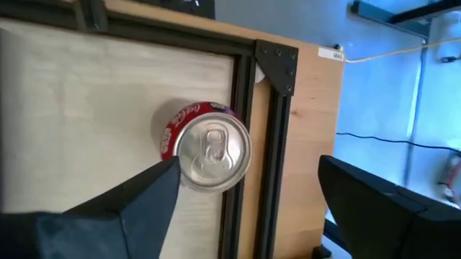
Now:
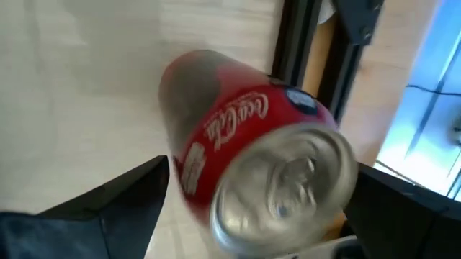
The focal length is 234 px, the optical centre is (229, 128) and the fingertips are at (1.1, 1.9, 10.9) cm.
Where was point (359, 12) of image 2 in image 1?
[281, 75]
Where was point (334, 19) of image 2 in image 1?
[268, 82]
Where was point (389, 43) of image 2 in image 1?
[312, 96]
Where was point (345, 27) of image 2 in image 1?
[273, 85]
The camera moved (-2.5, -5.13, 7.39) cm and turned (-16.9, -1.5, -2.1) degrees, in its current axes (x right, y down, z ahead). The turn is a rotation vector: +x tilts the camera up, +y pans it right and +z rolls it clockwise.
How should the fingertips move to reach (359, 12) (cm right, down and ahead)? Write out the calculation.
In image 1: (281, 75)
Lens distortion: small
With the camera's turn undone = (281, 75) rotated by (16.9, 1.5, 2.1) degrees = (298, -3)
Parallax in x = 298 - 359 = -61 px
Pixels from centre = 298 - 229 = 69 px
Depth = (focal length × move right - pixels from centre × move ahead) / parallax = (234 × (-2.5) - 69 × 7.39) / (-61) = (-585 - 509.91) / (-61) = -1094.91 / (-61) = 17.9 cm
Right of the camera ≈ 10.1 cm
Down from the camera ≈ -9.0 cm
Offset = (right, down, depth) - fingertips = (10.1, -9.0, 17.9) - (1.1, 1.9, 10.9) = (9.0, -10.9, 7.0) cm
Between the fingers? no
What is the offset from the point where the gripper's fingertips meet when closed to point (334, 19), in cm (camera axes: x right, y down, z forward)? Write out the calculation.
In image 1: (268, 82)
Lens distortion: small
With the camera's turn undone = (268, 82) rotated by (16.9, 1.5, 2.1) degrees = (282, 5)
Parallax in x = 282 - 334 = -52 px
Pixels from centre = 282 - 229 = 53 px
Depth = (focal length × move right - pixels from centre × move ahead) / parallax = (234 × (-2.5) - 53 × 7.39) / (-52) = (-585 - 391.67) / (-52) = -976.67 / (-52) = 18.8 cm
Right of the camera ≈ 8.6 cm
Down from the camera ≈ -8.9 cm
Offset = (right, down, depth) - fingertips = (8.6, -8.9, 18.8) - (1.1, 1.9, 10.9) = (7.5, -10.8, 7.9) cm
Between the fingers? no
